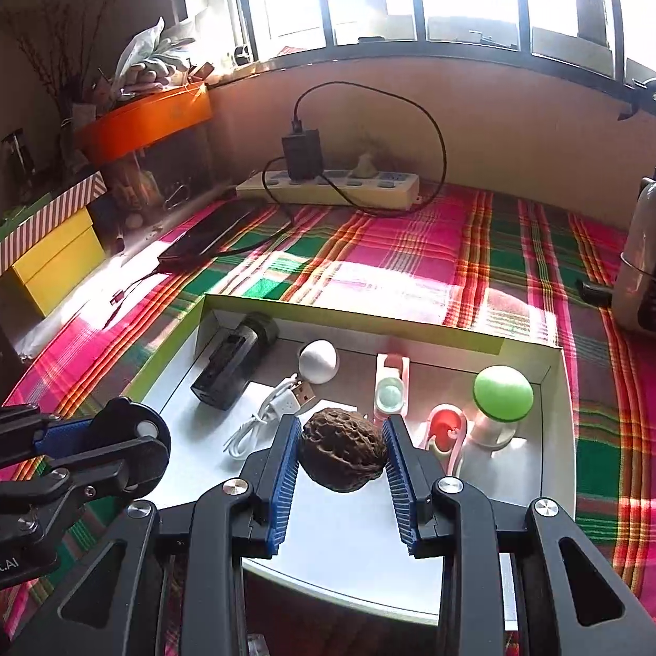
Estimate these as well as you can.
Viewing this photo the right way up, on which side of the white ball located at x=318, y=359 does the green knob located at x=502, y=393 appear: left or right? right
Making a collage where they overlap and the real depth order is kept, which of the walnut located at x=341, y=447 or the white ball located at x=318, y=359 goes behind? the white ball
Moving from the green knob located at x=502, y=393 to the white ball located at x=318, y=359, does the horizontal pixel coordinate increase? no
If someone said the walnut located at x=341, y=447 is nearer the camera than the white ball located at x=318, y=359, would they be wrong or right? right
